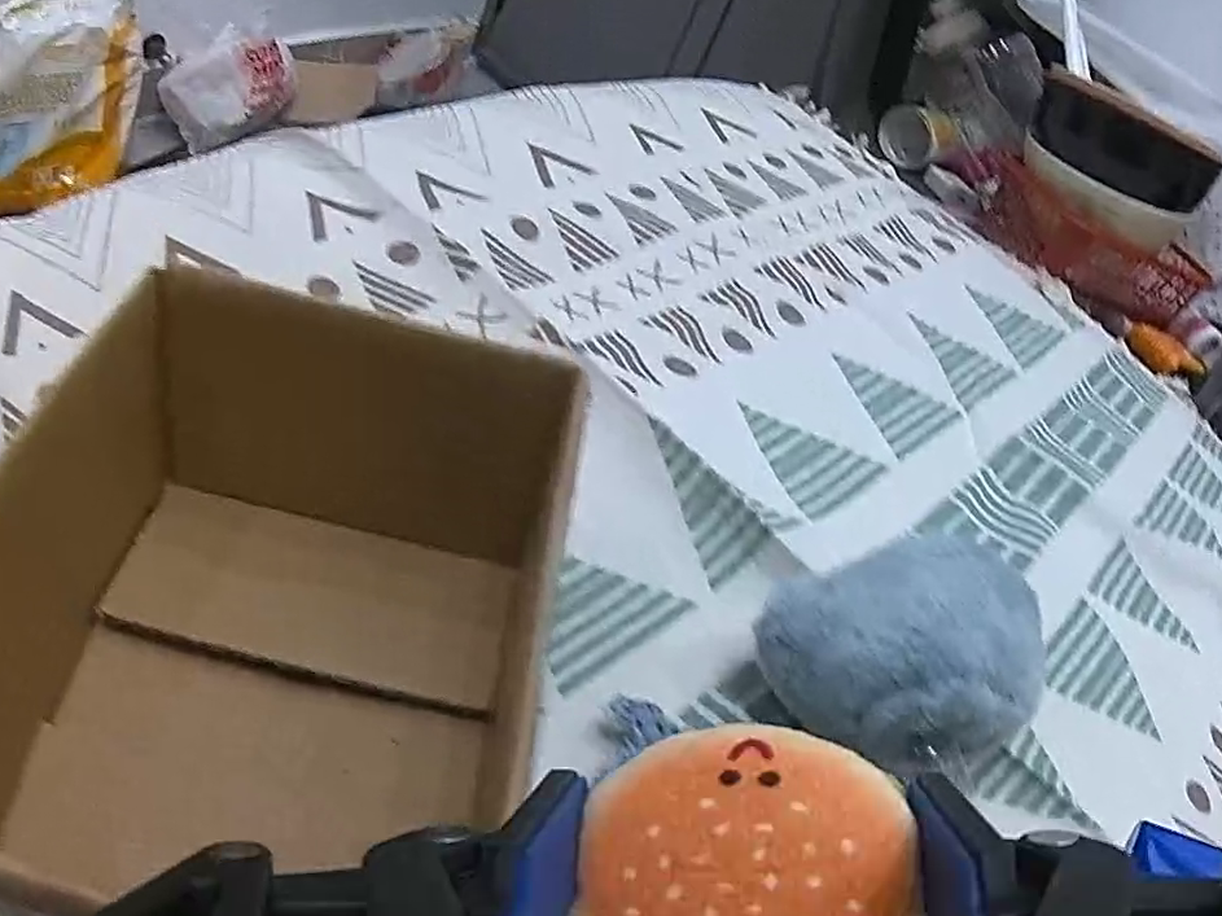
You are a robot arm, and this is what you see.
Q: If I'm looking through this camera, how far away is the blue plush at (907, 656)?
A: 30.6 centimetres
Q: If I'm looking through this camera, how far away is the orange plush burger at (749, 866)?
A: 11.6 centimetres
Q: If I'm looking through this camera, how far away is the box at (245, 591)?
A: 30.5 centimetres
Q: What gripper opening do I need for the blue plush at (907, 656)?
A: 9.4 centimetres
